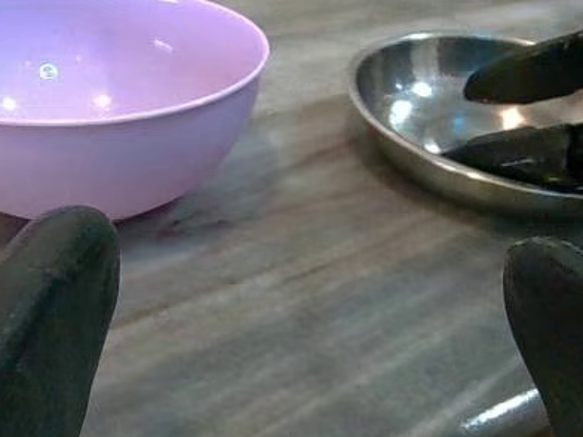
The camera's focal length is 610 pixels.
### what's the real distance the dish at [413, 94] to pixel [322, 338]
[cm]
It comes to 16.5 cm.

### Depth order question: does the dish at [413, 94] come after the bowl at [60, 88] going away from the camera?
yes

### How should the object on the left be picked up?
Gently, by its rim

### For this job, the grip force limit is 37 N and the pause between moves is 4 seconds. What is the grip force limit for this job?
37 N

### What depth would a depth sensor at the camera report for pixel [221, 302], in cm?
The camera is 19.9 cm from pixel [221, 302].

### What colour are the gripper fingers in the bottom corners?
The gripper fingers are black.

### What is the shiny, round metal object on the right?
A shallow metal bowl

